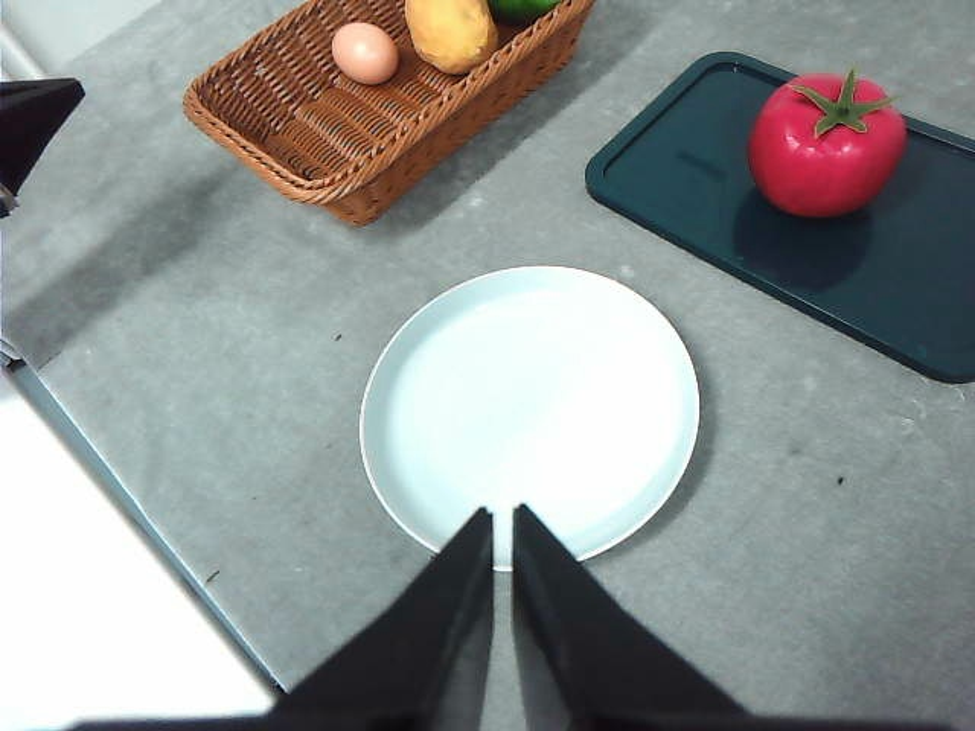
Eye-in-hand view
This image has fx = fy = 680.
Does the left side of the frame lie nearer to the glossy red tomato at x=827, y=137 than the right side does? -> no
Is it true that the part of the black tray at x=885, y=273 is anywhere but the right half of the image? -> no
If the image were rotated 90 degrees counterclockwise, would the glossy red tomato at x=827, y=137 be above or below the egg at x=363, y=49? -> above
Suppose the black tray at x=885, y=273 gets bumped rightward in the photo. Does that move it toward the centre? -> no
